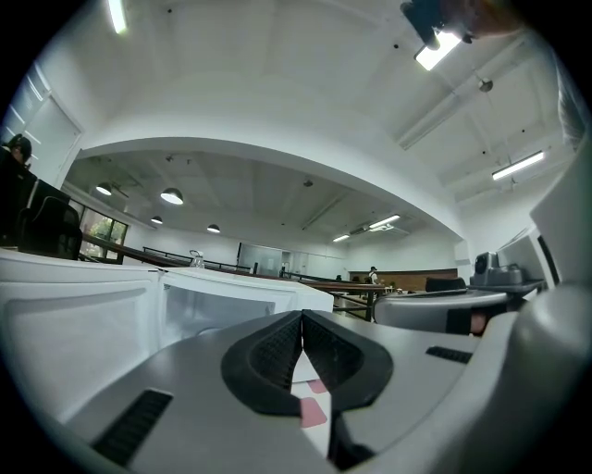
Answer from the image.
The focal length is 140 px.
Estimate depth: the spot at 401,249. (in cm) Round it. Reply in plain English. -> Looking through the camera, the spot at 401,249 is about 435 centimeters away.
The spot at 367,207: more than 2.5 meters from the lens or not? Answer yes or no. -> yes
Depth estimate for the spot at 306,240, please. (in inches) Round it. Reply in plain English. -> The spot at 306,240 has a depth from the camera of 217 inches.
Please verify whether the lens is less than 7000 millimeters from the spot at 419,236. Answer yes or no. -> yes
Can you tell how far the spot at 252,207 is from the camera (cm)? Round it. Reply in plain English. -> Along the camera's viewing axis, the spot at 252,207 is 454 centimeters out.
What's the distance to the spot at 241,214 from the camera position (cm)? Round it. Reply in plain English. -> Seen from the camera, the spot at 241,214 lies at a depth of 514 centimeters.
